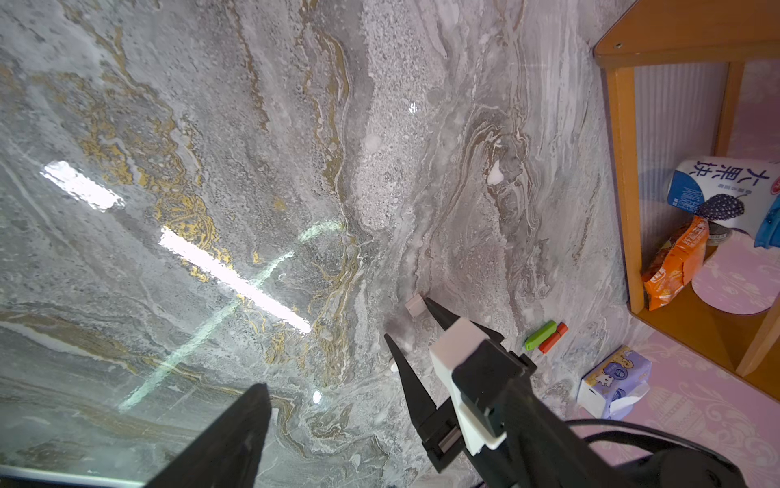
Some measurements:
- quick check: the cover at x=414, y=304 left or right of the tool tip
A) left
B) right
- B)
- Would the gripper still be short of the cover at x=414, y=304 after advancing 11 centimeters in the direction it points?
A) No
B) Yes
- B)
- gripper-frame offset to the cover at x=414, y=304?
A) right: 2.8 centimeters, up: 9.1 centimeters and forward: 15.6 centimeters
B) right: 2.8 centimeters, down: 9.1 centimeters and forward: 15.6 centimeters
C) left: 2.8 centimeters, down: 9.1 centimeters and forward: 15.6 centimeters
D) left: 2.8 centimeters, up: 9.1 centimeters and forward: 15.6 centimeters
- B)
